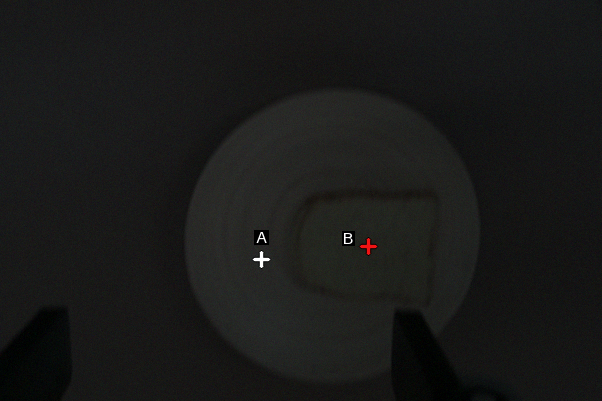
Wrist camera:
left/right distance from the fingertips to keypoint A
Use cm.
0.6 cm to the right, approximately.
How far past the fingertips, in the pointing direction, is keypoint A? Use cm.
40.4 cm more.
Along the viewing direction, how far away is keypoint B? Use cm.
I'd say 56.5 cm.
